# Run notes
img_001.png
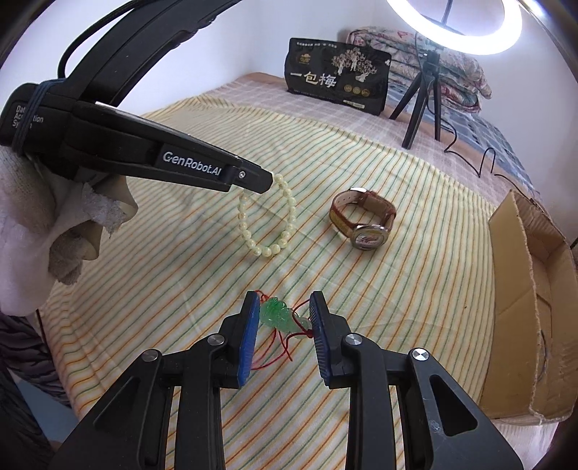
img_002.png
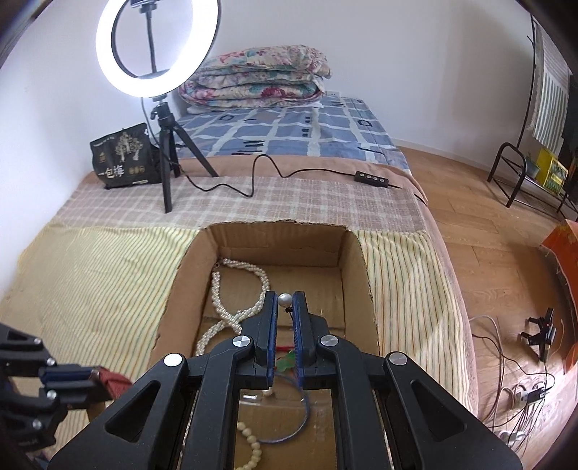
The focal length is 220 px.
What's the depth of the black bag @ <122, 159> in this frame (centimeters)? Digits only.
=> 40.6
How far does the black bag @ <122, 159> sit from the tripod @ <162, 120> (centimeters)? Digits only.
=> 20.0
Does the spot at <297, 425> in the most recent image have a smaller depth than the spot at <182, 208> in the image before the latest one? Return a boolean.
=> true
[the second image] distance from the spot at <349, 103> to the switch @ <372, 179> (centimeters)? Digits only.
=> 92.2
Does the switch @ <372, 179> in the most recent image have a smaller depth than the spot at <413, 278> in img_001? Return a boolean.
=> false
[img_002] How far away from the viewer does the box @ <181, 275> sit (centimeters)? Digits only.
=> 19.7
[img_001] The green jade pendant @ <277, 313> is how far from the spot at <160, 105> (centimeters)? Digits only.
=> 51.3
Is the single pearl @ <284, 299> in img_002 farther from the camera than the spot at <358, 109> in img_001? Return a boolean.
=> false
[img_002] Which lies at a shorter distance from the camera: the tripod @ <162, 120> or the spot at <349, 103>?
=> tripod @ <162, 120>
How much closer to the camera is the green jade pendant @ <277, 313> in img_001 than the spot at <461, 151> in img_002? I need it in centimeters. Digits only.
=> 109.3
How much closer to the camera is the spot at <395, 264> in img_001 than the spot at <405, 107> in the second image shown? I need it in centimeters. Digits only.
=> 97.2
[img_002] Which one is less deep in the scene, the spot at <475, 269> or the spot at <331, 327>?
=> spot at <331, 327>
